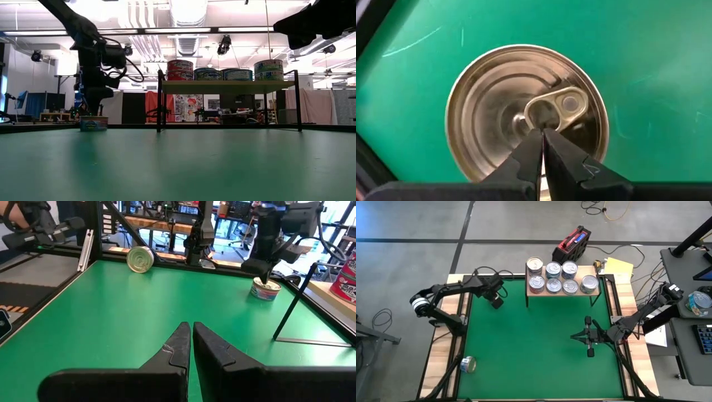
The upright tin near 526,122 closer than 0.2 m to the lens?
yes
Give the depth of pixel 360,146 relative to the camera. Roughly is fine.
0.17 m
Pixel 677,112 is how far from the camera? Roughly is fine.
0.13 m
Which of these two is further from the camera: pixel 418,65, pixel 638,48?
pixel 418,65
